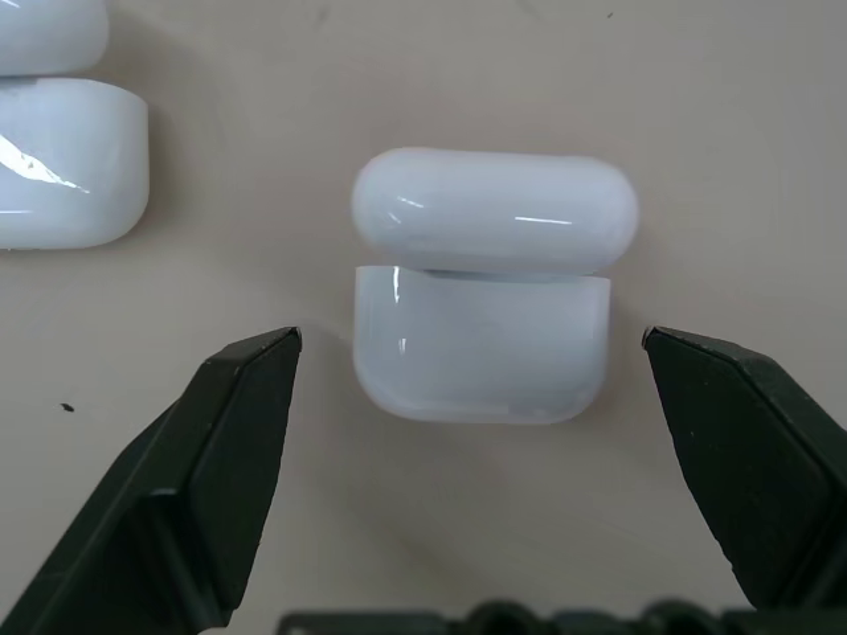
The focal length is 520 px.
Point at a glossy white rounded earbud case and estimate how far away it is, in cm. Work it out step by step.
Position in the image: (486, 327)
Edges: (483, 422), (498, 154)
Size in pixels = √((498 − 483)² + (422 − 154)²) = 268 px
True size ≈ 4.7 cm
Depth = focal length × true size ÷ size in pixels = 520 × 4.7 ÷ 268 = 9.1 cm
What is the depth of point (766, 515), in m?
0.068
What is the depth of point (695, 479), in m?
0.084
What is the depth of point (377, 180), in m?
0.084
